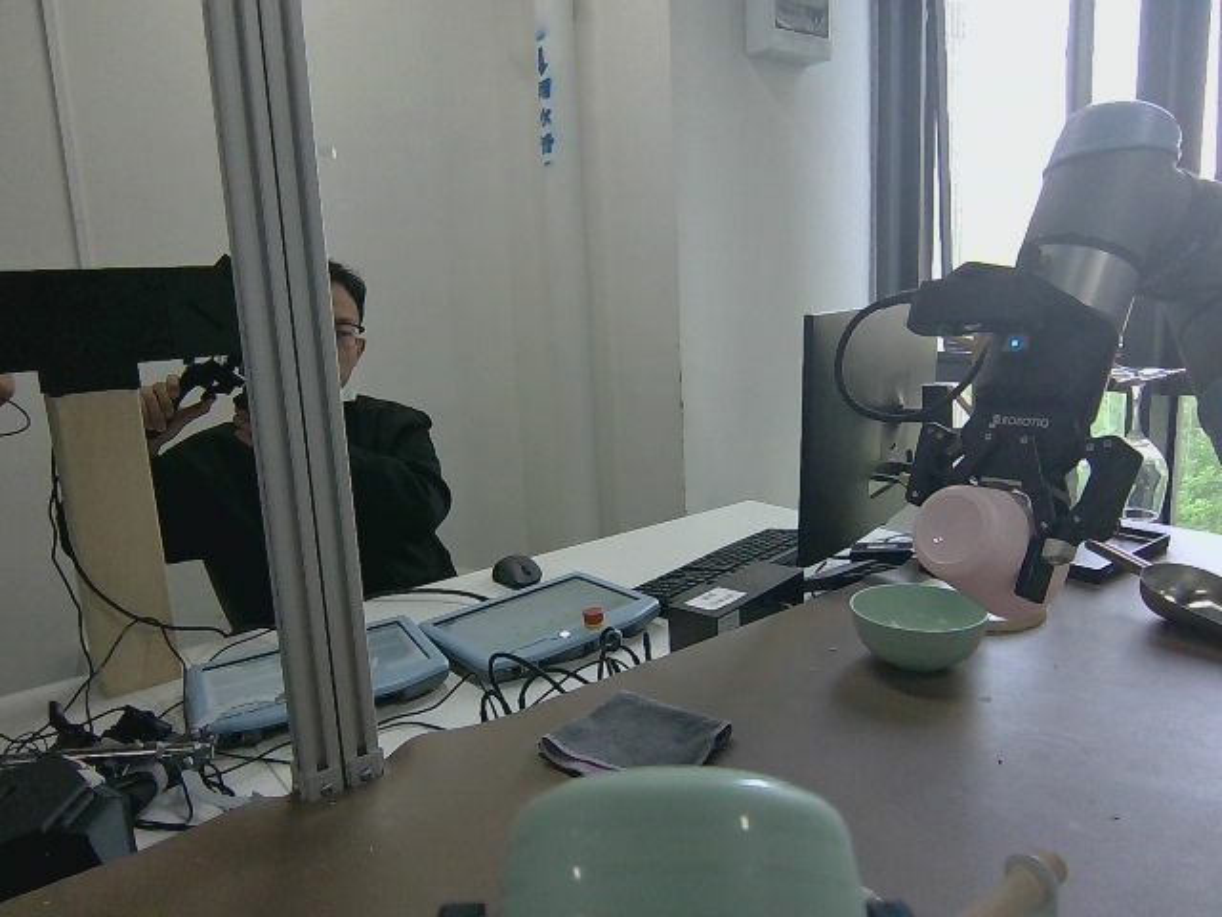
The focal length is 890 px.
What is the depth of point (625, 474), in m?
2.796
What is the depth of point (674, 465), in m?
2.650
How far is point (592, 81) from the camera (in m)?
2.579
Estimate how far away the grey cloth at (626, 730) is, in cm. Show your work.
Real span ~ 15.9 cm
Edges: (542, 739), (726, 721)
Apparent span = sqrt((726 - 542)**2 + (739 - 721)**2) = 185 px
Distance from the camera = focal length * real span / apparent span = 890 * 15.9 / 185 = 76.5 cm
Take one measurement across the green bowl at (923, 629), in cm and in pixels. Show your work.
Real span ~ 11.9 cm
Edges: (856, 628), (984, 628)
Apparent span = 984 - 856 = 128 px
